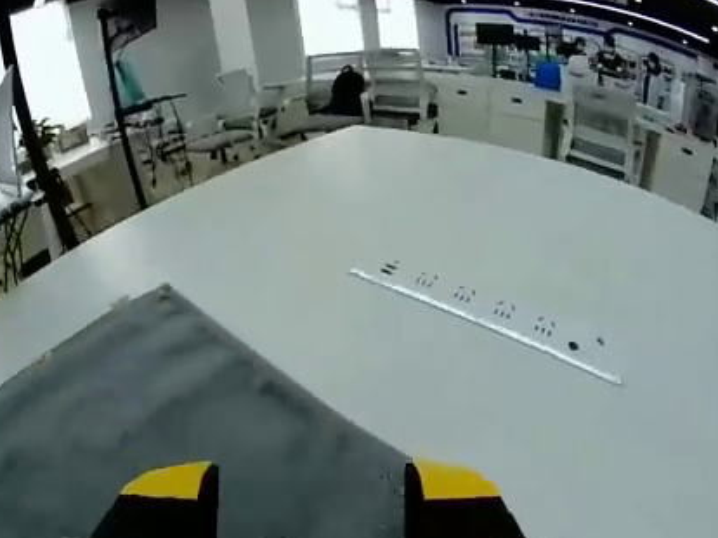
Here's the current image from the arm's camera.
What is the distance between the camera and the spot at pixel column 174, row 283?
The camera is 383 mm from the spot at pixel column 174, row 283.

Depth of the power strip at column 489, row 321 from the viewer?
Its depth is about 312 mm.

Which is further off, the spot at pixel column 519, row 66 or the worktop at column 561, row 472?
Looks like the spot at pixel column 519, row 66.

What is the depth value of the spot at pixel column 427, row 172?
Approximately 638 mm.

